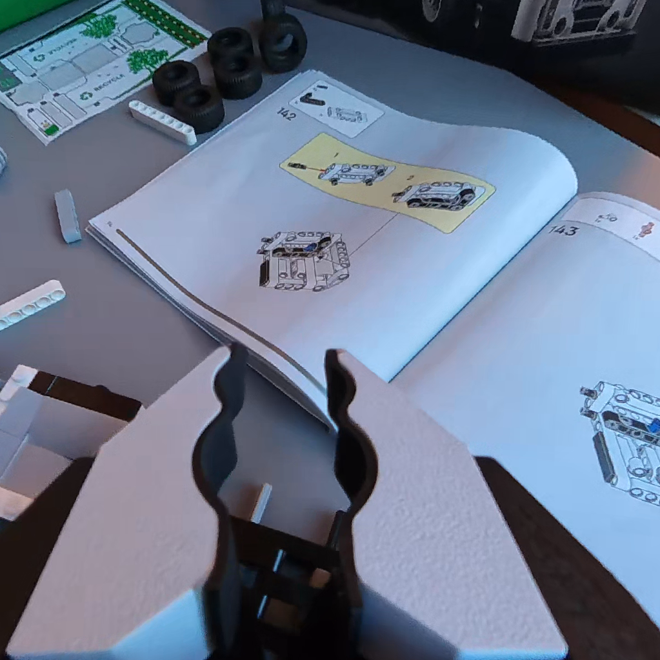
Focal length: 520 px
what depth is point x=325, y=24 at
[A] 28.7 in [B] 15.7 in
[B]

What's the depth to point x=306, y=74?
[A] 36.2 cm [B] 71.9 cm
[A]

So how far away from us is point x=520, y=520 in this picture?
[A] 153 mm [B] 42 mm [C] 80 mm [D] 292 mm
[C]

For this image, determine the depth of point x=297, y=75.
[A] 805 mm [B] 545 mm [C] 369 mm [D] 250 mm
[C]

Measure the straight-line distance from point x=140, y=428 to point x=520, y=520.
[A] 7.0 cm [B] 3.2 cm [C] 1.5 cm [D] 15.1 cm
[A]

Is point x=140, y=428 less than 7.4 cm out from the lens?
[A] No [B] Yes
[A]

